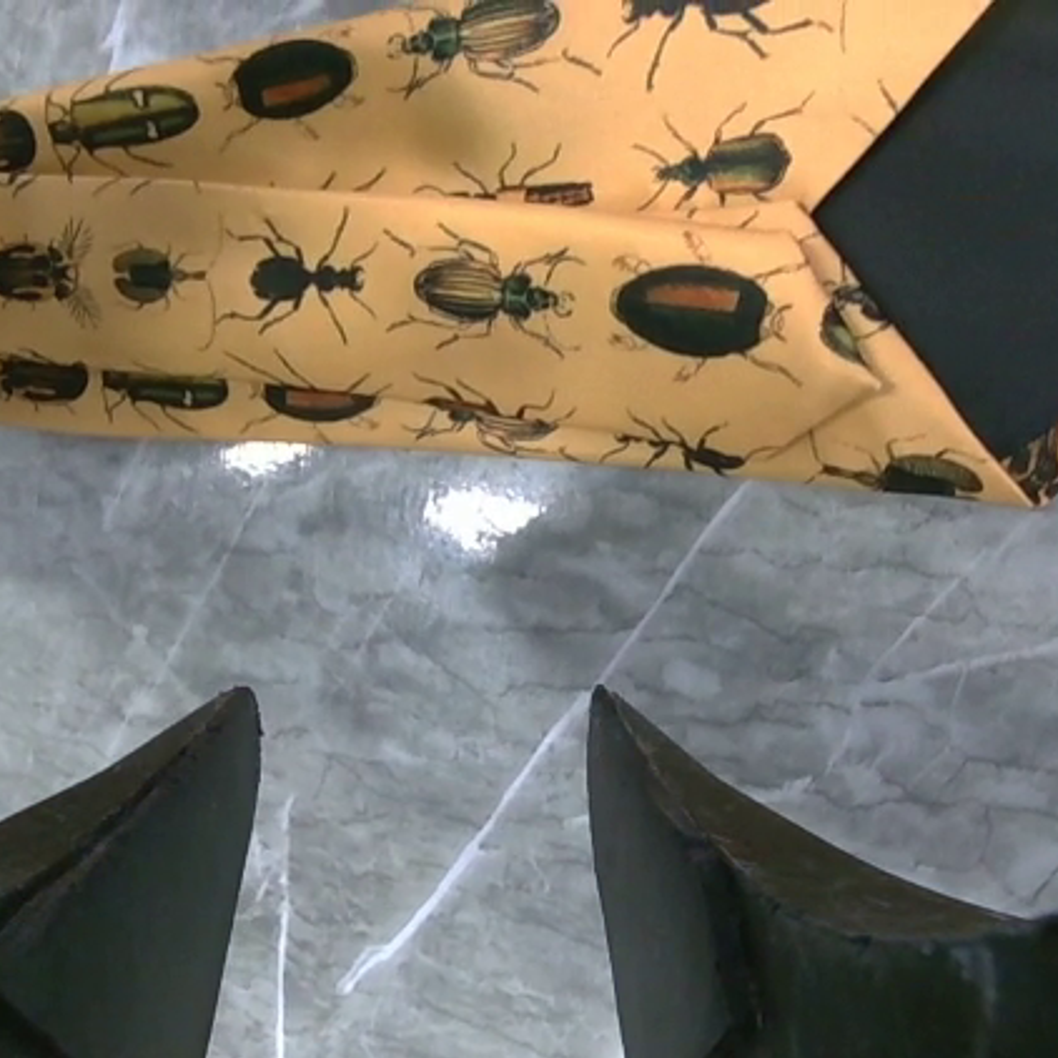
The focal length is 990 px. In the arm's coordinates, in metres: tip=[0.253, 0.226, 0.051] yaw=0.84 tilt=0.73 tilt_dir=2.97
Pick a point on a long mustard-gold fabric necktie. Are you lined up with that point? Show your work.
Long mustard-gold fabric necktie: pixel (269, 239)
Going straight down, the gripper lands at: (520, 642)
Gap right in the image ≈ -0.043 m
Gap up in the image ≈ 0.072 m
Image right, in the arm's axes = (cos(yaw), sin(yaw)) = (cos(0.84), sin(0.84)) = (0.667, 0.745)
Image up, in the arm's axes = (-sin(yaw), cos(yaw)) = (-0.745, 0.667)
Move = gap right * image right + gap up * image up = -0.043 * (0.667, 0.745) + 0.072 * (-0.745, 0.667) = (-0.082, 0.016) m
New position = tip + move = (0.253, 0.226) + (-0.082, 0.016) = (0.171, 0.242) m
Distance to move = sqrt((-0.082)^2 + 0.016^2) = 0.084 m
Lined up (within 0.02 m)? 0.084 >= 0.02, so no
